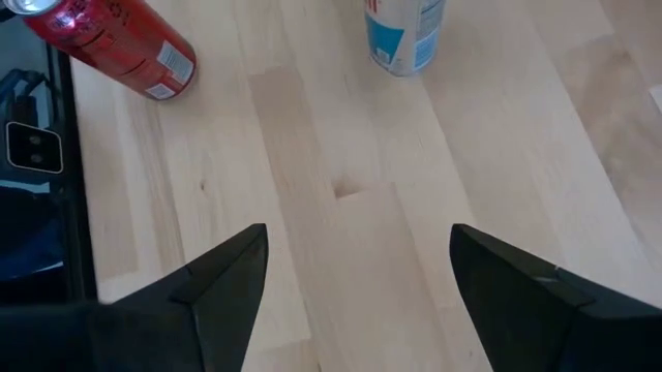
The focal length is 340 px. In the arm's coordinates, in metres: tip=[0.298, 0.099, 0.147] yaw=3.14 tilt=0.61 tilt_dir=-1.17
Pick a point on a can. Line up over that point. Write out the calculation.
Can: at (403, 21)
Spot straight below the gripper: (397, 248)
Gap right in the image ≈ 0.014 m
Gap up in the image ≈ 0.138 m
Image right, in the arm's axes = (cos(yaw), sin(yaw)) = (cos(3.14), sin(3.14)) = (-1.000, 0.002)
Image up, in the arm's axes = (-sin(yaw), cos(yaw)) = (-0.002, -1.000)
Move = gap right × image right + gap up × image up = 0.014 × (-1.000, 0.002) + 0.138 × (-0.002, -1.000) = (-0.014, -0.138) m
New position = tip + move = (0.298, 0.099) + (-0.014, -0.138) = (0.284, -0.039) m
Length of the move = √((-0.014)² + (-0.138)²) = 0.139 m
Lined up before moving (within 0.02 m)? 0.139 ≥ 0.02, so no
